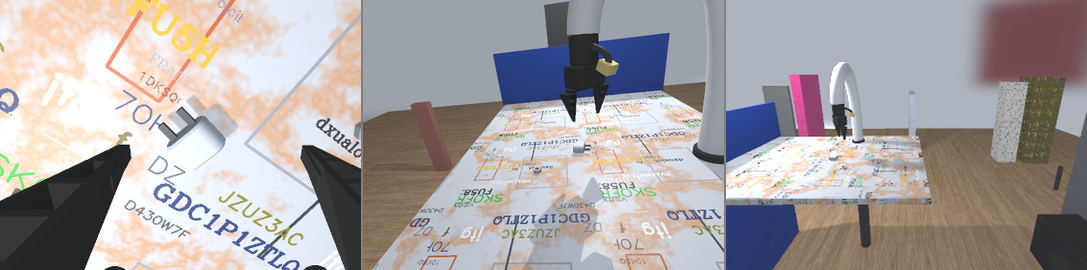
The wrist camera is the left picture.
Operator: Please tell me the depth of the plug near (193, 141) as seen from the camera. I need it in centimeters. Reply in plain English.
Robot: About 24.4 centimetres.
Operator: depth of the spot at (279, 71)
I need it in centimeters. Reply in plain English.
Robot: Estimated at 23.4 centimetres.
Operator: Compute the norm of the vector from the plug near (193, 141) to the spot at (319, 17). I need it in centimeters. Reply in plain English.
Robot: Close to 14.4 centimetres.
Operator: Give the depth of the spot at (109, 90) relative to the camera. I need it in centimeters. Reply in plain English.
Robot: About 26.0 centimetres.
